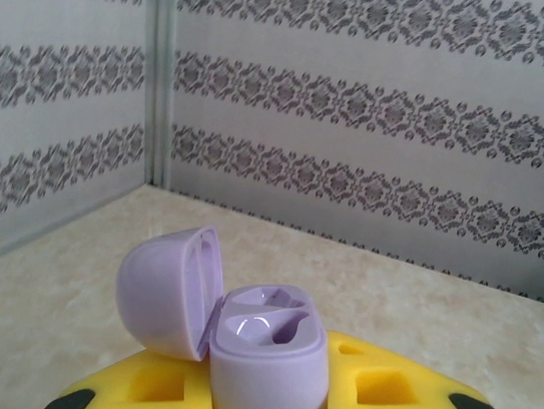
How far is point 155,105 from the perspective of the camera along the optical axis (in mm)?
723

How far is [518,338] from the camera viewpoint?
0.476m

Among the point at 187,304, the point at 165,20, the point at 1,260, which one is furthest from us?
the point at 165,20

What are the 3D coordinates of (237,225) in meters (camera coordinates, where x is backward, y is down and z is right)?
(-0.639, 0.033, -0.055)

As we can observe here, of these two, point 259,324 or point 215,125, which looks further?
point 215,125

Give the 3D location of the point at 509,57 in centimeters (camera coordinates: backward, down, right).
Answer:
(-53.0, -19.8, 32.0)

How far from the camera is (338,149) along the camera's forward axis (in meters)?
0.656

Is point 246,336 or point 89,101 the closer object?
point 246,336

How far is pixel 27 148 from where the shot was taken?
1.690 ft

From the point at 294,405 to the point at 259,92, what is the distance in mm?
647

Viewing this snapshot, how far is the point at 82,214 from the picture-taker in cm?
63.2

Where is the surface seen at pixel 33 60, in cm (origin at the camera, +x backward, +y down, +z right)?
(-49.1, -18.2, -30.1)

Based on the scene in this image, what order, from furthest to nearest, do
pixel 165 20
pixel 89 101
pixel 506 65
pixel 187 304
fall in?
pixel 165 20 → pixel 89 101 → pixel 506 65 → pixel 187 304

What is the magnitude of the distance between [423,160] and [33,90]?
0.560m

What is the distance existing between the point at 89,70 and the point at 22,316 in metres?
0.364

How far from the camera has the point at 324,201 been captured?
696 millimetres

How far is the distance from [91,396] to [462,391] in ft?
0.196

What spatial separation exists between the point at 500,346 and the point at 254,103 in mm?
501

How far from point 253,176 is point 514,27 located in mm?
449

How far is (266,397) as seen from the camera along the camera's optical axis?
0.197ft

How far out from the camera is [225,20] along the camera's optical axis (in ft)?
2.118

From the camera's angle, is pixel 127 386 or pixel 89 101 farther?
pixel 89 101

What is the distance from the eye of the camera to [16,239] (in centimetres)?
53.2
